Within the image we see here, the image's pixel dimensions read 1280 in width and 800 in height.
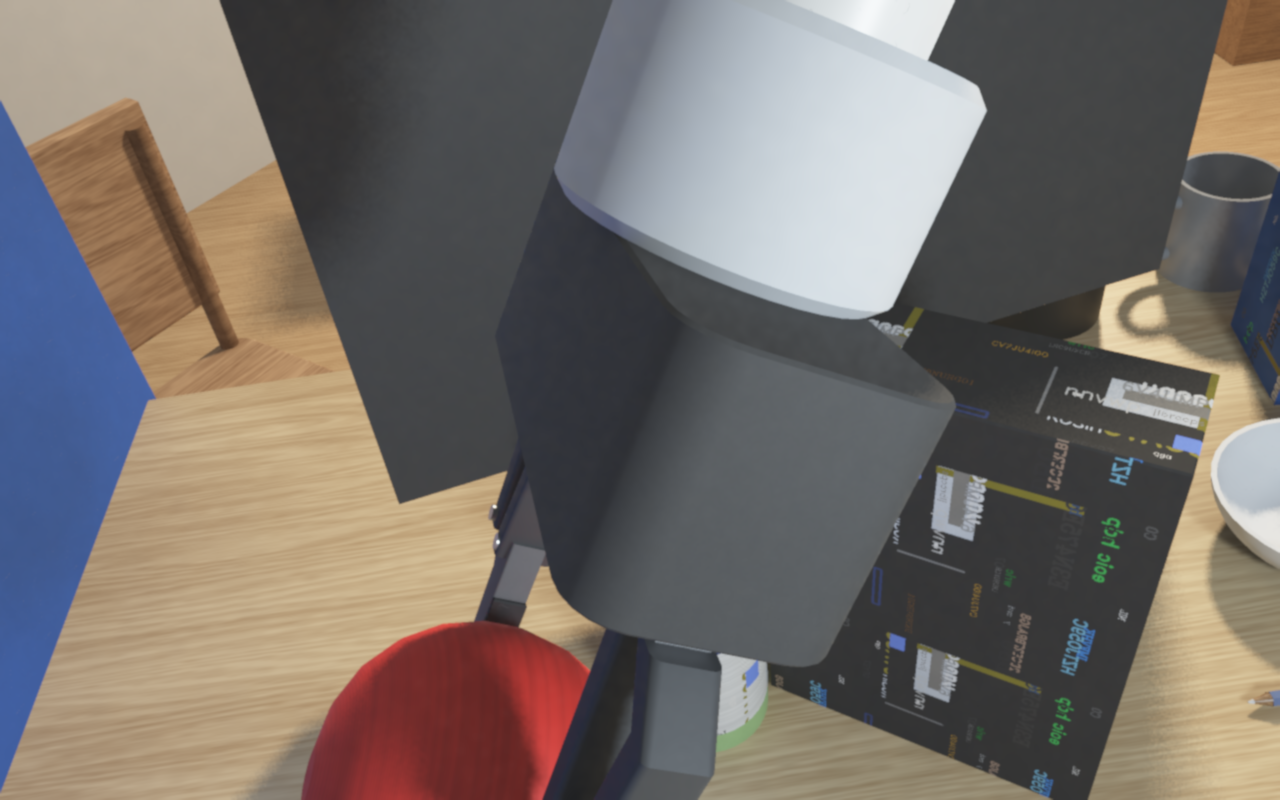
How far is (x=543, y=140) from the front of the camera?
1.610 ft

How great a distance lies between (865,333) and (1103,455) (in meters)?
0.219

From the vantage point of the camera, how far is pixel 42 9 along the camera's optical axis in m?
2.470

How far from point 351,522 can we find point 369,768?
1.596 ft

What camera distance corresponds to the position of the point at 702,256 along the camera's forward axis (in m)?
0.176

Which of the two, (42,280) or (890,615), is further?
(42,280)

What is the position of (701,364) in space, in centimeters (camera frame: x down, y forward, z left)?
(-0.5, 14.9, -0.9)

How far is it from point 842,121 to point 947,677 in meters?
0.376

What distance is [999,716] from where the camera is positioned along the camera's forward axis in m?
0.483

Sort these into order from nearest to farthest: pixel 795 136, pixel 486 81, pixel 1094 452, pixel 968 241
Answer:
1. pixel 795 136
2. pixel 1094 452
3. pixel 486 81
4. pixel 968 241

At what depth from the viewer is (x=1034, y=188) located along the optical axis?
1.998 feet

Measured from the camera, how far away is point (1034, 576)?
418 mm

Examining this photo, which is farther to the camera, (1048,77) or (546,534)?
(1048,77)

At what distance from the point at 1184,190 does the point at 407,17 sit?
58.1 centimetres

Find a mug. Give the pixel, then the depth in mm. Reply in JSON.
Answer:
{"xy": [1215, 223], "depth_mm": 749}

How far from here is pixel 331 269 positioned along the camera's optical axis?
0.494 m

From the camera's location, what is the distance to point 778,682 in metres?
0.559

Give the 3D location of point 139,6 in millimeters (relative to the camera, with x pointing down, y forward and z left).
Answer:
(-990, 2663, 1259)
